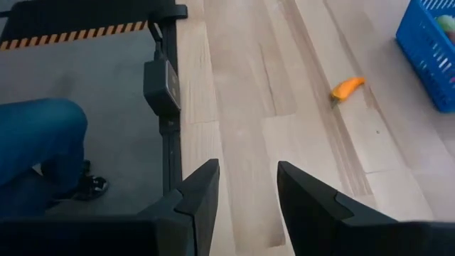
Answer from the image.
1. How far must the end effector move forward until its tips are level with the blue basket seen at column 425, row 43?
1) 18 cm 2) 10 cm
1)
2. You're looking through the wrist camera. How would you move to aim straight at the blue basket seen at column 425, row 43?
1) left 21 cm and up 6 cm 2) right 21 cm and up 6 cm 3) left 21 cm and down 6 cm 4) right 21 cm and down 6 cm
2)
